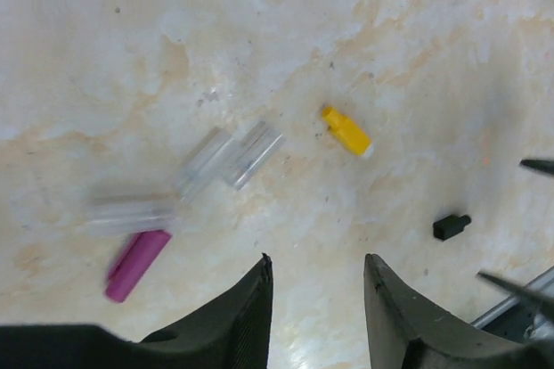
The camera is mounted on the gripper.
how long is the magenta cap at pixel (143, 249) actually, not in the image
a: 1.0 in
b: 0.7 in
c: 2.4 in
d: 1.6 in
d
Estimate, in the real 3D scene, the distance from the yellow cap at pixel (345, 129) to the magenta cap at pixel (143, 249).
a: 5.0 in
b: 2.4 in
a
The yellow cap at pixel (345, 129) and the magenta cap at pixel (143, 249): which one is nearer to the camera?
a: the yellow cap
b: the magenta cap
b
